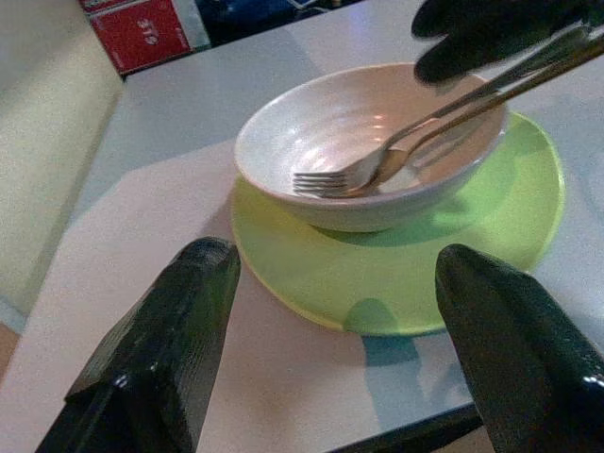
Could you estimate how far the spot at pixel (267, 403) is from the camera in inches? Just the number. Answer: 7.4
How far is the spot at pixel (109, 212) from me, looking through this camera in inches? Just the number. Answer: 14.0
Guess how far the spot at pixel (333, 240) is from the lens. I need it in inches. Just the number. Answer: 9.4
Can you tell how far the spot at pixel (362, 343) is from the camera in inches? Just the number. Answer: 7.7
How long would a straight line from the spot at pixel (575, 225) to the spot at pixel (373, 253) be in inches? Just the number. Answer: 4.4
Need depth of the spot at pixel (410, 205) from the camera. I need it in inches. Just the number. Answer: 7.3
